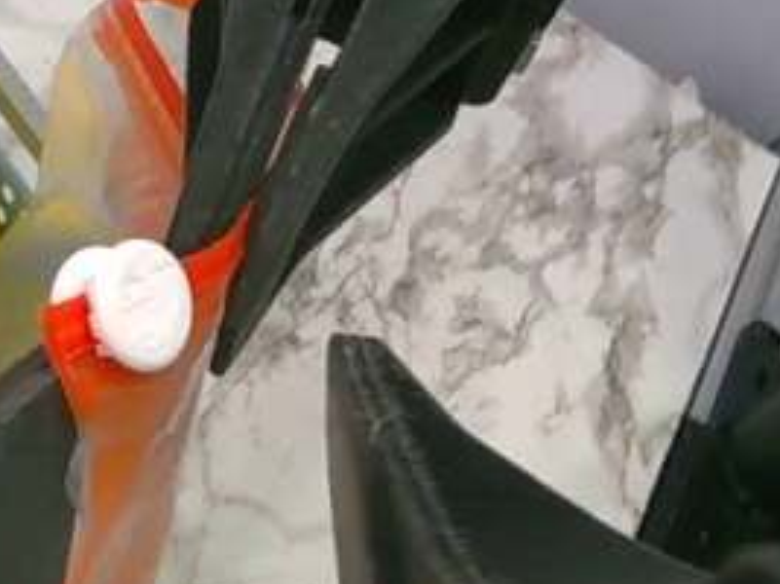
What would you say the width of the white slider at [118, 308] is (m)?
About 0.017 m
Please tell me the depth of the white slider at [118, 308] as seen from the camera. Use m.
About 0.136 m
